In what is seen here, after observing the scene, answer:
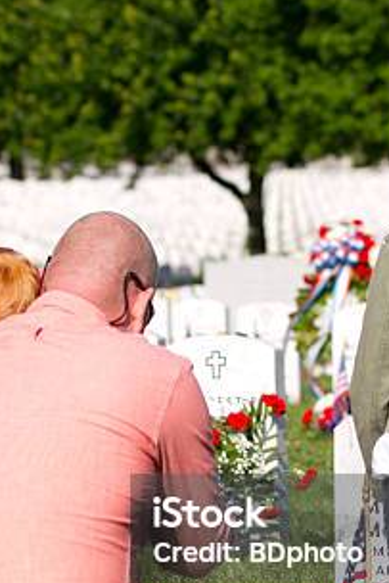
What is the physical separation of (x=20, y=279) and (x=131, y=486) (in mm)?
1272

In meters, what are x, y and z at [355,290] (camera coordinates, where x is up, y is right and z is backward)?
(0.01, 1.25, -28.13)

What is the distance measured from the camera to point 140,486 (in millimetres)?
7997

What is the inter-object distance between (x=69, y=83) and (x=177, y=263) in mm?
3965

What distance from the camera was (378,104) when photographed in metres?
59.1

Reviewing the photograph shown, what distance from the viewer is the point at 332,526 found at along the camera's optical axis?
10.5 m

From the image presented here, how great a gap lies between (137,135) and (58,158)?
18.1 ft

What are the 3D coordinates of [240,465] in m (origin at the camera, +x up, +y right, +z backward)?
(-0.57, 0.15, -12.01)

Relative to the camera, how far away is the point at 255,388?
1400cm

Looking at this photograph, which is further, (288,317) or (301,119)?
(301,119)

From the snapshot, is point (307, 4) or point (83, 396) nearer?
point (83, 396)

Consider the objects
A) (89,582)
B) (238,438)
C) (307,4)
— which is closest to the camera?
(89,582)

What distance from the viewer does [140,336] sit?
8.38 metres

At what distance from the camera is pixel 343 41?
58.5 m

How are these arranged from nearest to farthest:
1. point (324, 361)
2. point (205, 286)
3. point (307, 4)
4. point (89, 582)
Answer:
point (89, 582) < point (324, 361) < point (205, 286) < point (307, 4)

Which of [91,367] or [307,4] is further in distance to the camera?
[307,4]

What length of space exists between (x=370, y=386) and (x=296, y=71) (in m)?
53.9

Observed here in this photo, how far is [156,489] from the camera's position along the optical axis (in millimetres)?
8059

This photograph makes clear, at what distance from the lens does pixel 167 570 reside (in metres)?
8.38

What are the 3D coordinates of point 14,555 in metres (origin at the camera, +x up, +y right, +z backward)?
(-0.57, -0.39, -7.78)

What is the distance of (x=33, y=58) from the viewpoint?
73.2 metres

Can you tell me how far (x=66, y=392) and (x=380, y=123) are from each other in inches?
2017

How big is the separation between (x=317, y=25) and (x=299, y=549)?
2051 inches
